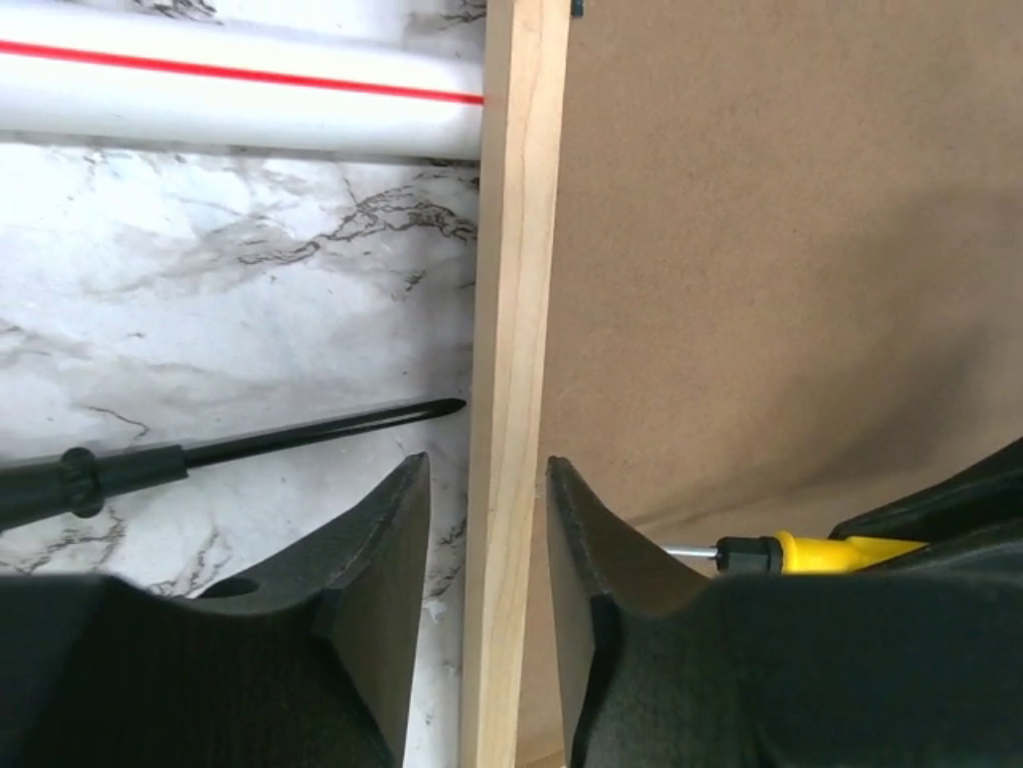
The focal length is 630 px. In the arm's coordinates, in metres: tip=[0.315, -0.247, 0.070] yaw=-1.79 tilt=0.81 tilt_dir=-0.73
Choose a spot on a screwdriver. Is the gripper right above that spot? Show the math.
Screwdriver: pixel (75, 484)
Where the gripper would land: (418, 425)
Offset right in the image ~ -0.089 m
Offset up in the image ~ -0.002 m
Image right, in the arm's axes = (cos(yaw), sin(yaw)) = (cos(-1.79), sin(-1.79)) = (-0.217, -0.976)
Image up, in the arm's axes = (-sin(yaw), cos(yaw)) = (0.976, -0.217)
Move = offset right * image right + offset up * image up = -0.089 * (-0.217, -0.976) + (-0.002) * (0.976, -0.217) = (0.017, 0.087) m
New position = tip + move = (0.315, -0.247) + (0.017, 0.087) = (0.332, -0.160) m
Distance to move = sqrt(0.017**2 + 0.087**2) = 0.089 m
Lined up (within 0.02 m)? 0.089 >= 0.02, so no
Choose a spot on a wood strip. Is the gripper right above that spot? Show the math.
Wood strip: pixel (528, 31)
Where the gripper would land: (418, 425)
Offset right in the image ~ 0.012 m
Offset up in the image ~ 0.099 m
Image right, in the arm's axes = (cos(yaw), sin(yaw)) = (cos(-1.79), sin(-1.79)) = (-0.217, -0.976)
Image up, in the arm's axes = (-sin(yaw), cos(yaw)) = (0.976, -0.217)
Move = offset right * image right + offset up * image up = 0.012 * (-0.217, -0.976) + 0.099 * (0.976, -0.217) = (0.094, -0.033) m
New position = tip + move = (0.315, -0.247) + (0.094, -0.033) = (0.409, -0.280) m
Distance to move = sqrt(0.094**2 + (-0.033)**2) = 0.100 m
Lined up (within 0.02 m)? 0.100 >= 0.02, so no
